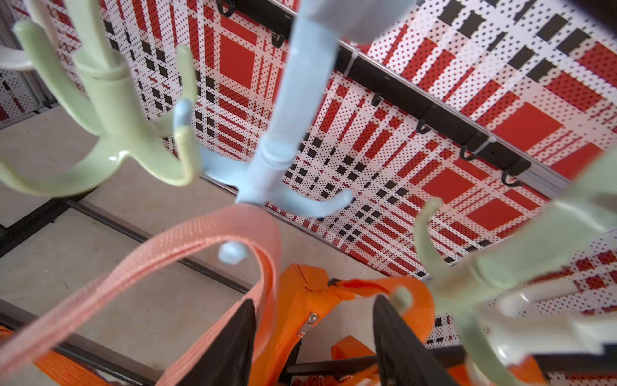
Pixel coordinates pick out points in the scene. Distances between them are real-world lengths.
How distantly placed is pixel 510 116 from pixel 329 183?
349mm

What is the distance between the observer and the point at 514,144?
0.349 m

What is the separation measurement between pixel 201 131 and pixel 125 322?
41.1 cm

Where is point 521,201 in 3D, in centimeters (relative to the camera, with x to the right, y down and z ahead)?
(40.0, 2.0, 40.8)

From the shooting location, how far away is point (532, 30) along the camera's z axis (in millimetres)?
261

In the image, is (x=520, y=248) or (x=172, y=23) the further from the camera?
(x=172, y=23)

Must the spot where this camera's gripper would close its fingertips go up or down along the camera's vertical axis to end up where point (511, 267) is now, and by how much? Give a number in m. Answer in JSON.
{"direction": "up", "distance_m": 0.023}

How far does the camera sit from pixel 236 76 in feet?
1.401

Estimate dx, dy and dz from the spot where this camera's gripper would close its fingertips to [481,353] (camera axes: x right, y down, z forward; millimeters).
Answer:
(81, 23, 8)

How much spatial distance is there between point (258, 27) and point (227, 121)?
0.219m

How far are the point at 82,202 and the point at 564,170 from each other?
932 millimetres

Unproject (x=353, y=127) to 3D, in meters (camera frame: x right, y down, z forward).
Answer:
(0.085, -0.114, 0.424)

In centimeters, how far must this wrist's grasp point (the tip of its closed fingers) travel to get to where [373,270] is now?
63.1

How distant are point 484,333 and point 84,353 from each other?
548 mm

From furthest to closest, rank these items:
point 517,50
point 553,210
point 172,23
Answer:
1. point 172,23
2. point 517,50
3. point 553,210

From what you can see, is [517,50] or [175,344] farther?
[175,344]

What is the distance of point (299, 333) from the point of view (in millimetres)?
243

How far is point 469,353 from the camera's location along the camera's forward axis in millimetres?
106

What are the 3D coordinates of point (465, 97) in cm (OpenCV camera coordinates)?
(23.5, -13.1, 32.9)

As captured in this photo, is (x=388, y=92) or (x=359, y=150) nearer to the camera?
(x=388, y=92)

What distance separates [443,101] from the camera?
342 mm

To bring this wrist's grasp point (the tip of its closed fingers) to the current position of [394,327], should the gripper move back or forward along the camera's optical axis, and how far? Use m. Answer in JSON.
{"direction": "back", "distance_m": 0.018}

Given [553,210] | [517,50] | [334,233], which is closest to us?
[553,210]

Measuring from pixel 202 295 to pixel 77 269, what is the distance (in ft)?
0.763

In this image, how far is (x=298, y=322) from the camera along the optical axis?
0.780ft

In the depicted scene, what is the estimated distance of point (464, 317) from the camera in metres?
0.109

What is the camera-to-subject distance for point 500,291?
8.8 cm
